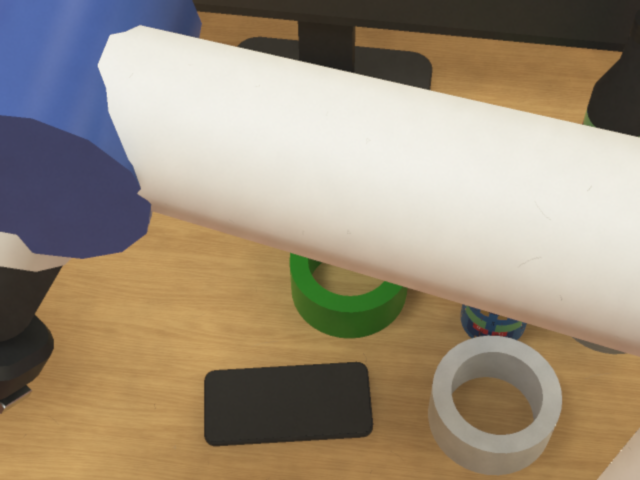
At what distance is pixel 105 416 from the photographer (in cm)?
88.0

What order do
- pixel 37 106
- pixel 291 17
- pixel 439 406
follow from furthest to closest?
pixel 291 17, pixel 439 406, pixel 37 106

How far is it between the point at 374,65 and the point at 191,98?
0.76m

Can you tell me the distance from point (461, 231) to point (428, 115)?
0.140ft

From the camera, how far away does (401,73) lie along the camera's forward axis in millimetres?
1093

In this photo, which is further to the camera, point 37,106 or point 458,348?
point 458,348

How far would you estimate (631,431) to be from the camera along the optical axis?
2.844 ft

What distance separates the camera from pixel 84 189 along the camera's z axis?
0.39 metres

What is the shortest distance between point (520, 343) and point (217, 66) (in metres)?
0.56

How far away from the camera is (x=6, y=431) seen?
873 millimetres

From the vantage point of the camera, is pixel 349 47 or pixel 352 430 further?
pixel 349 47

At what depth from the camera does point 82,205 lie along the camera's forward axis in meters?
0.40

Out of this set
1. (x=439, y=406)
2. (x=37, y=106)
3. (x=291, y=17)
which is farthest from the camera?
(x=291, y=17)

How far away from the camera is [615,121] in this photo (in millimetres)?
887

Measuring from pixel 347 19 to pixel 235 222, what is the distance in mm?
635

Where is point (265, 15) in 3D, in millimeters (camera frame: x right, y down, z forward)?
(-53, -219, 980)

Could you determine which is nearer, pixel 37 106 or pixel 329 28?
pixel 37 106

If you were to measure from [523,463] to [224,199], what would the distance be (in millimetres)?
552

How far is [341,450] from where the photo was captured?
0.86 meters

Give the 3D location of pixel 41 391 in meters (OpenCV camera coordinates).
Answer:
(-0.248, 0.135, 0.895)

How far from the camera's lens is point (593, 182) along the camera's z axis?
1.035 feet

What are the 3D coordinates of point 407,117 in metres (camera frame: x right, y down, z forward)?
(0.030, -0.042, 0.342)

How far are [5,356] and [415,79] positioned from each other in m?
0.70
